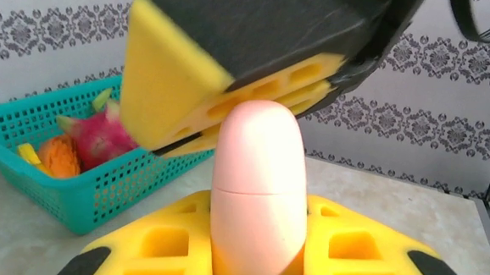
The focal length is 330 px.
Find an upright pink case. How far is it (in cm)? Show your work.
Position in the image: (259, 200)
Edge pixels: (211, 196), (306, 196)
Span in the image = 306 - 211 = 95 px
True span ≈ 1.9 cm
Depth = focal length × true span / span in the image = 330 × 1.9 / 95 = 6.6 cm
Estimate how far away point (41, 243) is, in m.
0.388
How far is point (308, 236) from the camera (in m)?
0.071
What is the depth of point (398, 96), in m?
0.607
